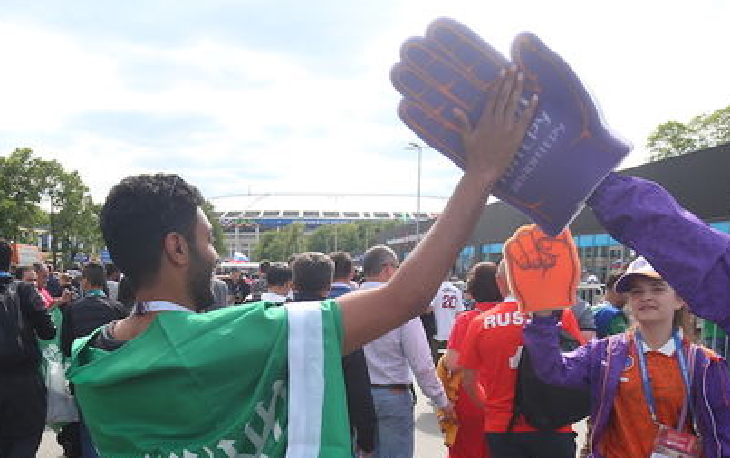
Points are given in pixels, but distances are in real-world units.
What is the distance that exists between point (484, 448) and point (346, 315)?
3.70 m

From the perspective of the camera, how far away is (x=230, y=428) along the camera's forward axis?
5.27ft

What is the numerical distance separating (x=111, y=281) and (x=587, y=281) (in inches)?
500

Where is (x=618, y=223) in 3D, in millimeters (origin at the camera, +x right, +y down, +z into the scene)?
(543, -3, 1728)

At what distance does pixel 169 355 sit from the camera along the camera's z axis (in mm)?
1602

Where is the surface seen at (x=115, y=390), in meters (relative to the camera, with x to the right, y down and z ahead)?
(-0.60, 0.39, 1.69)

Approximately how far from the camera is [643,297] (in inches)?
127

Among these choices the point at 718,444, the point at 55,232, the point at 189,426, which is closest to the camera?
the point at 189,426

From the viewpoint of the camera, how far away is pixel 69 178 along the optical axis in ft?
148

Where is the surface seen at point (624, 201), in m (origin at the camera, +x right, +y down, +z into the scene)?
(0.56, -0.05, 1.74)

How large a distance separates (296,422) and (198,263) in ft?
1.83

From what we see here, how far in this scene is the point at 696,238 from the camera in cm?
171

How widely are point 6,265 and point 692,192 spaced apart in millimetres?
22799

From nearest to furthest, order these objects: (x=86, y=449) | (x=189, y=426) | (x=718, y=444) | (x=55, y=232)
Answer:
1. (x=189, y=426)
2. (x=718, y=444)
3. (x=86, y=449)
4. (x=55, y=232)

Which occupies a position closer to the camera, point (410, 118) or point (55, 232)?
point (410, 118)

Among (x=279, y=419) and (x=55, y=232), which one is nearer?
(x=279, y=419)

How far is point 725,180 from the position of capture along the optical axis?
76.1ft

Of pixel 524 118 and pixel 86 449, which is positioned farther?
pixel 86 449

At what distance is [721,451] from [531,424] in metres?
1.23

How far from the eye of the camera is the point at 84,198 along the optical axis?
46.4 m

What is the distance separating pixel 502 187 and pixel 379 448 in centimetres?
333

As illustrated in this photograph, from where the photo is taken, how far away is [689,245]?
66.5 inches

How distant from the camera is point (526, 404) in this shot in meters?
4.14
